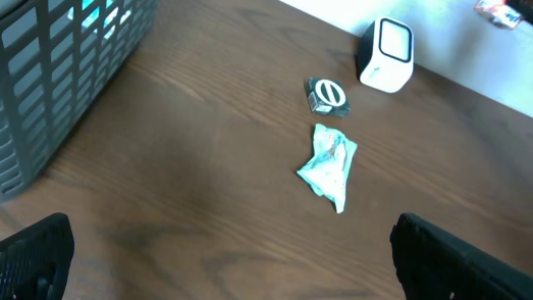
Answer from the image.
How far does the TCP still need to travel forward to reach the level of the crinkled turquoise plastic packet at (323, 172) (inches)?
11.6 inches.
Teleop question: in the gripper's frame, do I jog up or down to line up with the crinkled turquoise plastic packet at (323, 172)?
Down.
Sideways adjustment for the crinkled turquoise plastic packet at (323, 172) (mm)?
Right: 125 millimetres.
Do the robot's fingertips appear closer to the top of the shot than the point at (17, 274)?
Yes.
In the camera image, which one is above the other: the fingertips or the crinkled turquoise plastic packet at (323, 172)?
The crinkled turquoise plastic packet at (323, 172).
